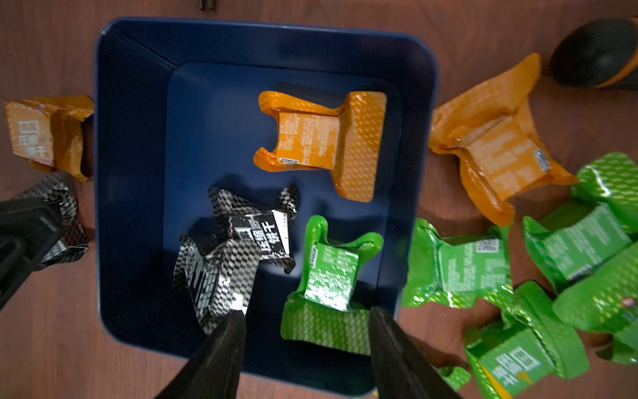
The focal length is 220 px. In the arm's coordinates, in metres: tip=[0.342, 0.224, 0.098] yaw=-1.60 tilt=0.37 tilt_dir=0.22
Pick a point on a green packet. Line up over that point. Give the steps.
Green packet: at (332, 273)
Going straight down, the gripper lands at: (321, 263)
Offset right in the picture ~ 0.008 m
Offset up in the picture ~ -0.007 m
Picture right, in the arm's axes = (cos(yaw), sin(yaw)) = (cos(-1.60), sin(-1.60)) = (-0.029, -1.000)
Picture up, in the arm's axes = (-sin(yaw), cos(yaw)) = (1.000, -0.029)
Move = offset right * picture right + offset up * picture up = 0.008 * (-0.029, -1.000) + (-0.007) * (1.000, -0.029) = (-0.007, -0.008) m
Target = tip + move = (0.342, 0.224) + (-0.007, -0.008) = (0.335, 0.216) m
Distance to move = sqrt((-0.007)**2 + (-0.008)**2) = 0.011 m
Lined up before moving (within 0.02 m)? 0.011 < 0.02, so yes
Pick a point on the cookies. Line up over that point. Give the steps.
Cookies: at (320, 138)
Going straight down, the gripper lands at: (321, 263)
Offset right in the picture ~ -0.001 m
Offset up in the picture ~ 0.081 m
Picture right, in the arm's axes = (cos(yaw), sin(yaw)) = (cos(-1.60), sin(-1.60)) = (-0.029, -1.000)
Picture up, in the arm's axes = (-sin(yaw), cos(yaw)) = (1.000, -0.029)
Move = offset right * picture right + offset up * picture up = -0.001 * (-0.029, -1.000) + 0.081 * (1.000, -0.029) = (0.081, -0.001) m
Target = tip + move = (0.342, 0.224) + (0.081, -0.001) = (0.423, 0.223) m
Distance to move = sqrt(0.081**2 + (-0.001)**2) = 0.081 m
Lined up before moving (within 0.02 m)? 0.081 >= 0.02, so no
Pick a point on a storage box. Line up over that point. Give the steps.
Storage box: at (131, 173)
Going straight down, the gripper lands at: (321, 263)
Offset right in the picture ~ -0.135 m
Offset up in the picture ~ 0.058 m
Picture right, in the arm's axes = (cos(yaw), sin(yaw)) = (cos(-1.60), sin(-1.60)) = (-0.029, -1.000)
Picture up, in the arm's axes = (-sin(yaw), cos(yaw)) = (1.000, -0.029)
Move = offset right * picture right + offset up * picture up = -0.135 * (-0.029, -1.000) + 0.058 * (1.000, -0.029) = (0.062, 0.133) m
Target = tip + move = (0.342, 0.224) + (0.062, 0.133) = (0.404, 0.357) m
Distance to move = sqrt(0.062**2 + 0.133**2) = 0.147 m
Lined up before moving (within 0.02 m)? 0.147 >= 0.02, so no
